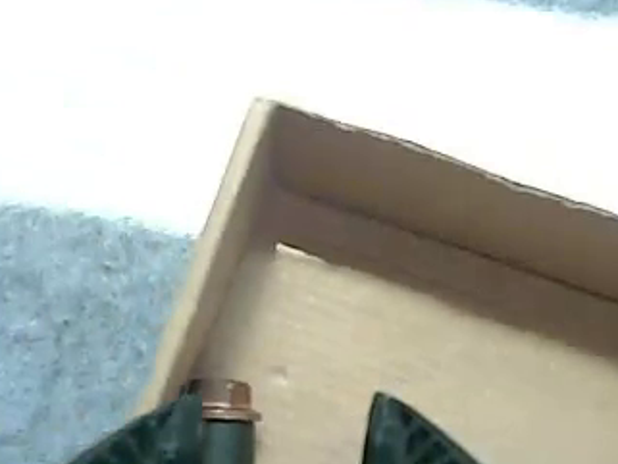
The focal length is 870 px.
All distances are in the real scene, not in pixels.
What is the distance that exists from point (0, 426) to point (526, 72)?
0.172 m

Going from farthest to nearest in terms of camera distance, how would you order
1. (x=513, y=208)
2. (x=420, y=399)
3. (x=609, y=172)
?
(x=609, y=172) > (x=420, y=399) > (x=513, y=208)

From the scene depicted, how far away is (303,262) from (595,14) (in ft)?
0.381

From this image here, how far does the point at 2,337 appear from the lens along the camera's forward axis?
0.705 ft

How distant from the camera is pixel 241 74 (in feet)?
0.795

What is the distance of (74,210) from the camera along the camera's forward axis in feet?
0.741

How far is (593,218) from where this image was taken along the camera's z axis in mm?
195

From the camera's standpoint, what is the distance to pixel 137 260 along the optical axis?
22.5cm

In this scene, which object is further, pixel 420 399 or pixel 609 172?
pixel 609 172

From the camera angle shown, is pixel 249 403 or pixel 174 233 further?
pixel 174 233

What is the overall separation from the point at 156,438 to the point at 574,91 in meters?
0.182

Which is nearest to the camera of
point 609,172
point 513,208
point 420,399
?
point 513,208

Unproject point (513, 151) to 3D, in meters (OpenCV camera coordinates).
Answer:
(0.057, -0.023, 0.247)

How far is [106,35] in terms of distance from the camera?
240 mm

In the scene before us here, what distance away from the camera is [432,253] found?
0.766 feet

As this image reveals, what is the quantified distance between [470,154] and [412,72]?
6.6 centimetres

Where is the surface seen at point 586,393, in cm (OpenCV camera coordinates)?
(7.2, 4.2, 22.9)

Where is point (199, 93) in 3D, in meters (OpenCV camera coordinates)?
(-0.030, -0.038, 0.239)

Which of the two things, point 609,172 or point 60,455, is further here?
point 609,172

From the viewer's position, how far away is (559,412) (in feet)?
0.744

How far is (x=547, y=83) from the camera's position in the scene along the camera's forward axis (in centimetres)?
25.3

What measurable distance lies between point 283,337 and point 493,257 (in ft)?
0.198

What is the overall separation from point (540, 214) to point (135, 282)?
10.1 cm
